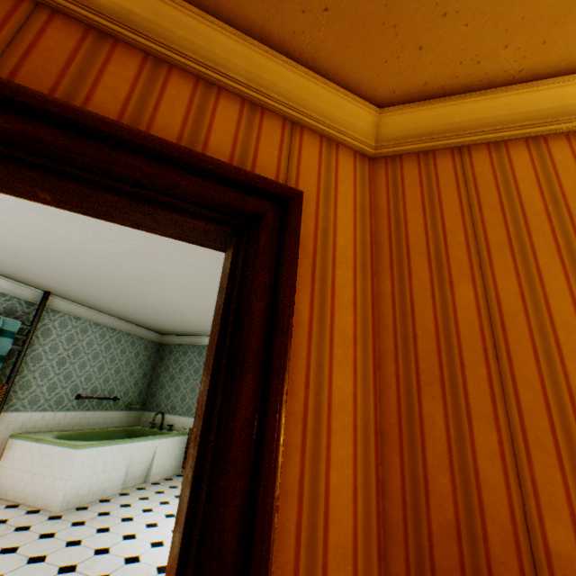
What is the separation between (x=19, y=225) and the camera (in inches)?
120

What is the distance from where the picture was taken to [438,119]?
1.47 m

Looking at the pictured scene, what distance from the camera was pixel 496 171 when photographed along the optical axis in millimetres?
1357

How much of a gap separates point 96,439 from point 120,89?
7.14m

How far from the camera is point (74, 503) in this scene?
4277 millimetres

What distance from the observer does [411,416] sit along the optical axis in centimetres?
107

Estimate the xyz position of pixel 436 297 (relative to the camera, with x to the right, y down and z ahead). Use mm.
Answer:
(625, 40, 1209)

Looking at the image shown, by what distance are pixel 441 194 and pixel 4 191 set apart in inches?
67.7

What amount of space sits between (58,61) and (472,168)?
1753mm

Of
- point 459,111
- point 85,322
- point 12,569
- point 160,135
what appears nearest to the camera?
point 160,135

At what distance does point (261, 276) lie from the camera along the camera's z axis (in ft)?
3.10

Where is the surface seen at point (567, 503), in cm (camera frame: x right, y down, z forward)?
(85, 66, 88)

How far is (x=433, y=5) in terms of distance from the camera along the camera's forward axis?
1.14m

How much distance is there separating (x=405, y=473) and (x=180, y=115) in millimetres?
1590

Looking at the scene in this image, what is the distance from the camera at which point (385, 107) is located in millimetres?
1538

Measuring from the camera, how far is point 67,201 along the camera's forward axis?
3.11 ft

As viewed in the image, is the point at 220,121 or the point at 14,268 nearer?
the point at 220,121

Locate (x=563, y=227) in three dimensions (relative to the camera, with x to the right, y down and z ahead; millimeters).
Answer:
(1136, -250, 1186)

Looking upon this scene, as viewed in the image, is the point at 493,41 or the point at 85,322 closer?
the point at 493,41

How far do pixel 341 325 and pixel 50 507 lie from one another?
5543 mm

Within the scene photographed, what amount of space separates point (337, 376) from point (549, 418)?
712mm

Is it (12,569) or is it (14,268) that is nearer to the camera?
(12,569)

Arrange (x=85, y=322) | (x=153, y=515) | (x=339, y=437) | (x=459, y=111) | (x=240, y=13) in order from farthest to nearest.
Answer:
(x=85, y=322), (x=153, y=515), (x=459, y=111), (x=240, y=13), (x=339, y=437)
